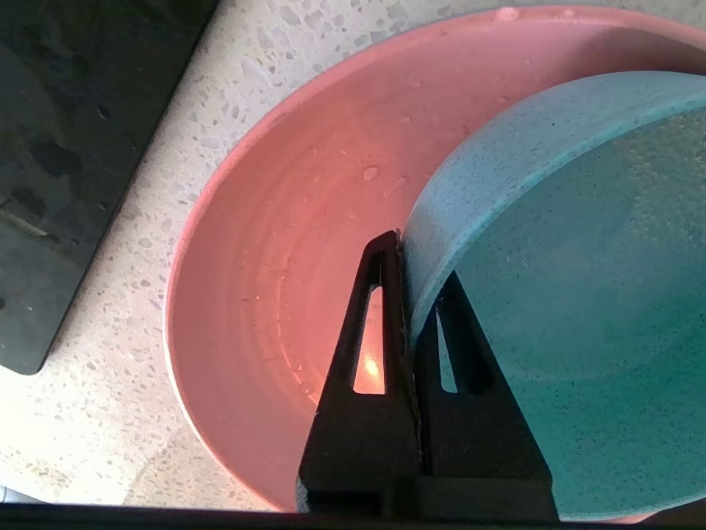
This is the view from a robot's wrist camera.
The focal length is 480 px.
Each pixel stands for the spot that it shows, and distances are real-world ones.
What is the direct line distance between pixel [178, 56] and pixel [179, 139]? Tell me briefly.
Pixel [178, 56] and pixel [179, 139] are 26 mm apart.
At what distance from the camera does pixel [701, 462] appear? Use a full sentence.
In this image, the depth of pixel [701, 462] is roughly 141 mm.
Depth ordering question: pixel [23, 288] in front of pixel [512, 287] relative to the camera? Write 1 for yes and 0 for no.
0
which of pixel [204, 62] and pixel [63, 252] does the camera see from farther away
Use a full sentence.
Of pixel [204, 62] and pixel [63, 252], the camera is farther from pixel [63, 252].
